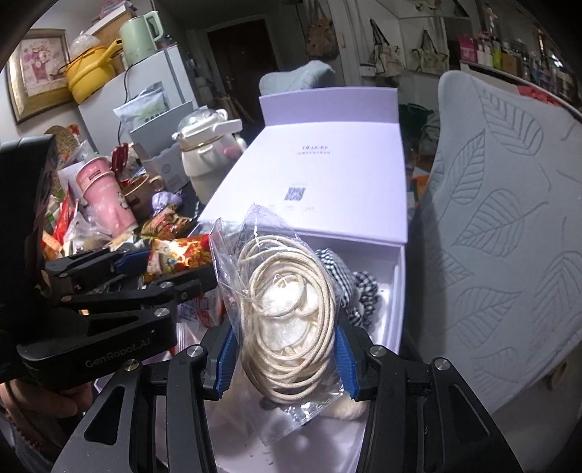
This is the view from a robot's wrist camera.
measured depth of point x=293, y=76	485 millimetres.
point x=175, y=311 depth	97 millimetres.
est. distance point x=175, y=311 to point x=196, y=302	101 millimetres.
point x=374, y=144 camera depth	247 millimetres.
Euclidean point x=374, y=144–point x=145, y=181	444 millimetres.
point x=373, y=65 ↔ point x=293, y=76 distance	1338 millimetres.
